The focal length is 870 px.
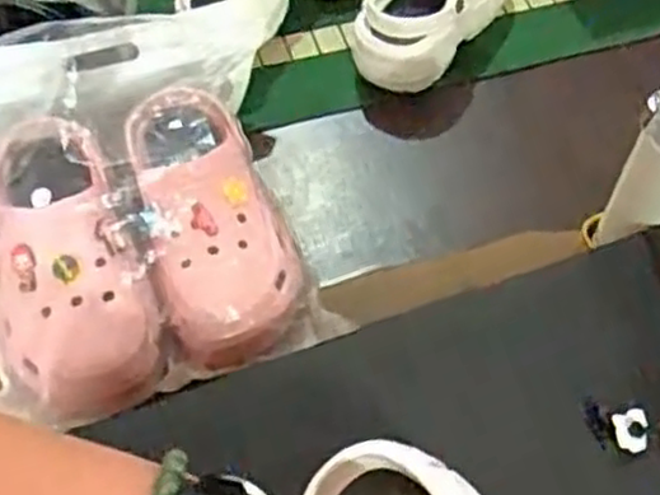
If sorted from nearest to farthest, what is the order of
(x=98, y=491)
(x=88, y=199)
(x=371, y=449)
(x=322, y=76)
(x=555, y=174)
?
1. (x=98, y=491)
2. (x=371, y=449)
3. (x=88, y=199)
4. (x=555, y=174)
5. (x=322, y=76)

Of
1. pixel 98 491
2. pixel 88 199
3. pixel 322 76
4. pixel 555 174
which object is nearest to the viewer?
pixel 98 491

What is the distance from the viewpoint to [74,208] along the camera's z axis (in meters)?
0.672

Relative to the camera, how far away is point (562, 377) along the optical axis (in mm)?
587

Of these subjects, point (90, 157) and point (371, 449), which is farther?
point (90, 157)

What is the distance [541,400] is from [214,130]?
0.345 metres

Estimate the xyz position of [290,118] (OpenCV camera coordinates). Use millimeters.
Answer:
(-39, -130, 883)

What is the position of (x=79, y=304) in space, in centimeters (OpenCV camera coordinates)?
(-18.2, 4.1, 66.9)

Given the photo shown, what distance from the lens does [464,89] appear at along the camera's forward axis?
87.5cm

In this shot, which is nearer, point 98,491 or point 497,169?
point 98,491

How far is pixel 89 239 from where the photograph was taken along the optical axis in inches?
26.46

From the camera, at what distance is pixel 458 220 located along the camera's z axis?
790 mm

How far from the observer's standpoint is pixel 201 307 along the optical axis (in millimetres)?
663

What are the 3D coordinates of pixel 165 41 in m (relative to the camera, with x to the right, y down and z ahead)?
(-0.148, -0.189, 0.812)

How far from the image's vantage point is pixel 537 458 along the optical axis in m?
0.578

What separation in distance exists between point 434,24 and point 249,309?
34.2cm

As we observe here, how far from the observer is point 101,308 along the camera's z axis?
26.22 inches

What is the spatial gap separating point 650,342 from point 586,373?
48 mm

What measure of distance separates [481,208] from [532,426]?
0.847ft

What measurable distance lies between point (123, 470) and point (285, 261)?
33.2cm

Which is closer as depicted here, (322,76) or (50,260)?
(50,260)

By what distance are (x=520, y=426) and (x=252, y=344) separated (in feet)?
0.709

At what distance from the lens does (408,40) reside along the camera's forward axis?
83.1 centimetres
